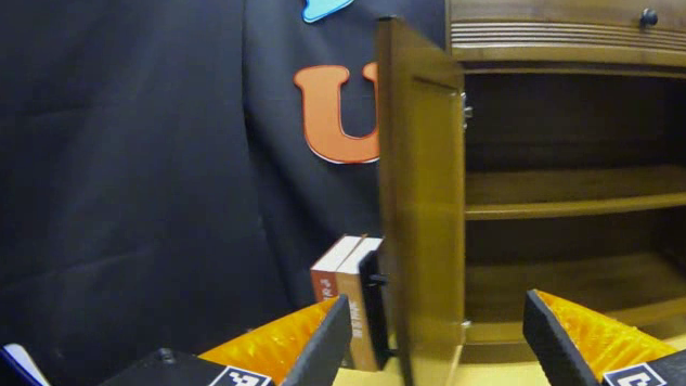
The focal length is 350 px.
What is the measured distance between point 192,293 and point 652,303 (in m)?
0.976

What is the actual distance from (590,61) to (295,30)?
0.756 meters

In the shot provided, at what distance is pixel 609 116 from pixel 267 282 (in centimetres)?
99.4

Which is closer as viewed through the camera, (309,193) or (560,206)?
(560,206)

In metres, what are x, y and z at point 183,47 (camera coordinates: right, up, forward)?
(-0.389, 0.344, 0.671)

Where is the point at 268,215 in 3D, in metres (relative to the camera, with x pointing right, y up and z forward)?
(-0.218, -0.075, 0.988)

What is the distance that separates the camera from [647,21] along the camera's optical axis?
0.254 meters

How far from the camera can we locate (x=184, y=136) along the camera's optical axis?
71.8 centimetres

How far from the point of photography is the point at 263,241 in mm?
936

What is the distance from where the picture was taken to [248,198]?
0.888 metres

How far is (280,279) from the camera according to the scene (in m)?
1.051

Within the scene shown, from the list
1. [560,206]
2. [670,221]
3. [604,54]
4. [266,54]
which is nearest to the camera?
[604,54]

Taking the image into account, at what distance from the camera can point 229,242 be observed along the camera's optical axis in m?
0.841

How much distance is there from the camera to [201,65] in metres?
0.723

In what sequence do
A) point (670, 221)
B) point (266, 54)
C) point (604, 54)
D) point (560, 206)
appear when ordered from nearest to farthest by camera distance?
point (604, 54) < point (560, 206) < point (670, 221) < point (266, 54)

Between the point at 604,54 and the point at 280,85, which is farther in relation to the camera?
the point at 280,85

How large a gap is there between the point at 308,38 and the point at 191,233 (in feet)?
2.040

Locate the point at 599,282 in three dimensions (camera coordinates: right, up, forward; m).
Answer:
(0.520, -0.243, 0.568)

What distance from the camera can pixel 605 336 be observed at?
8.5cm

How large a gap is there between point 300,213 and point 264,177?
14.9 cm

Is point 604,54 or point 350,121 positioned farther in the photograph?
point 350,121

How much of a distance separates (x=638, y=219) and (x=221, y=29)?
117.0cm

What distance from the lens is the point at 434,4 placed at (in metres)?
0.732
